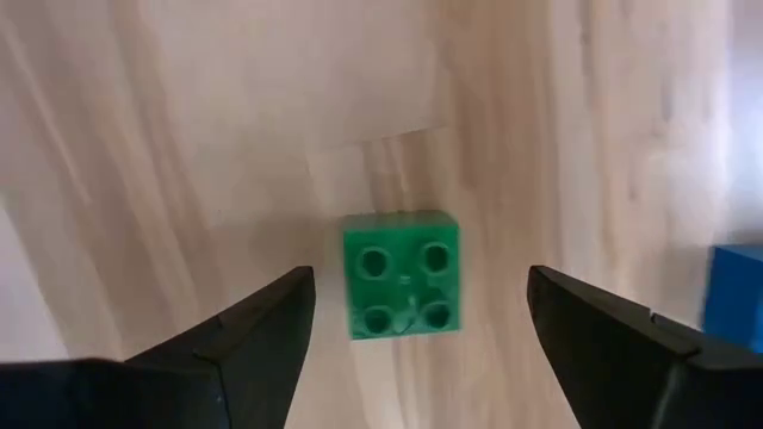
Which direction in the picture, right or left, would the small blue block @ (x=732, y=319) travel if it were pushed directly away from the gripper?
right

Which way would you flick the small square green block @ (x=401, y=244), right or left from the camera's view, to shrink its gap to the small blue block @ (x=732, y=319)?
right

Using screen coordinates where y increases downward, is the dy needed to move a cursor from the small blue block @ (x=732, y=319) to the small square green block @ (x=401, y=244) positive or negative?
negative

